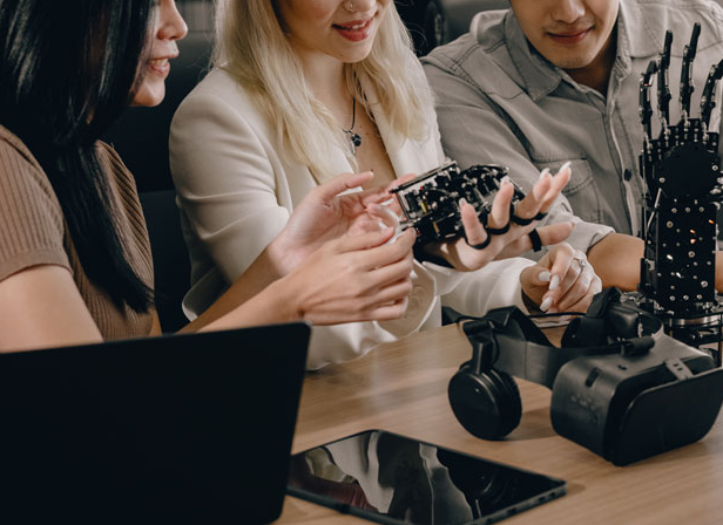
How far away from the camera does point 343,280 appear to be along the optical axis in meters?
1.53

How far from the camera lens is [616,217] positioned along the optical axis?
7.65 feet

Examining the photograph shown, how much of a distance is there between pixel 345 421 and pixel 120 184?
435 mm

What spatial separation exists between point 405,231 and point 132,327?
323mm

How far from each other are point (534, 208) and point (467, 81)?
0.71 metres

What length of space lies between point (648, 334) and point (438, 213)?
0.28m

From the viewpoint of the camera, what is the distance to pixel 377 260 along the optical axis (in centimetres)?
153

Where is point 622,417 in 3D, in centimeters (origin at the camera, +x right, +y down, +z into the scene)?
(24, 15, 140)

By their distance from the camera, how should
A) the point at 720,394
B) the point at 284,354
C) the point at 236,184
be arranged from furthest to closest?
the point at 236,184, the point at 720,394, the point at 284,354

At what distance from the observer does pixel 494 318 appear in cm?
154

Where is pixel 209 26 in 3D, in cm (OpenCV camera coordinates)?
(-31, -48, 307)

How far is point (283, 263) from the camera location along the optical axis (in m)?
1.78

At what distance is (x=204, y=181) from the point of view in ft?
6.27

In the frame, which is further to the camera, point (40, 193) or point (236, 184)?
point (236, 184)

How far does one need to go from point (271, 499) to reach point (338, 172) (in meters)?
0.78

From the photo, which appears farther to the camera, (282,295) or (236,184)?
(236,184)

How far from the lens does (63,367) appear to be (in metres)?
1.17

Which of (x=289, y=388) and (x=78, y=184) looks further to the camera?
(x=78, y=184)

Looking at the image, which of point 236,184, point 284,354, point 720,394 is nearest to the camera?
point 284,354

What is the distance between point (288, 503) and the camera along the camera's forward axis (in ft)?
4.46

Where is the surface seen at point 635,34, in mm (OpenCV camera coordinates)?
(436, -364, 2354)

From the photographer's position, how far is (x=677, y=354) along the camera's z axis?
1.44 metres

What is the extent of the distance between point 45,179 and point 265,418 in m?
0.42
